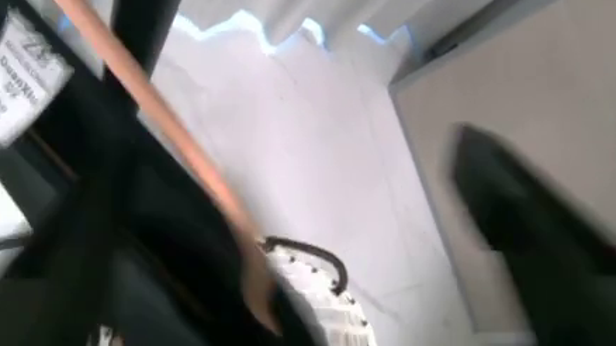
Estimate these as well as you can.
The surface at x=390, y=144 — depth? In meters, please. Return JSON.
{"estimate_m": 1.44}

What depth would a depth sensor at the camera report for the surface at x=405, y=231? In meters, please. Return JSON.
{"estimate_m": 1.38}

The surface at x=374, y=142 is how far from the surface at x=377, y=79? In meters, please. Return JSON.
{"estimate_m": 0.22}

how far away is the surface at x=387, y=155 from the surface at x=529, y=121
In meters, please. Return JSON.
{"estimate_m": 0.40}

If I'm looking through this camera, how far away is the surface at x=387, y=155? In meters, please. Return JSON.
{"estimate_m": 1.43}

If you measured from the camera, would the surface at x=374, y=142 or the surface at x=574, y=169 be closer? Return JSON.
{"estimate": "surface at x=574, y=169"}

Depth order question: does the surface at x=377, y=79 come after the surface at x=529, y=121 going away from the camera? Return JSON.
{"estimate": true}

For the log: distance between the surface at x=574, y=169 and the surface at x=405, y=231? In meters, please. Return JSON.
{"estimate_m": 0.46}

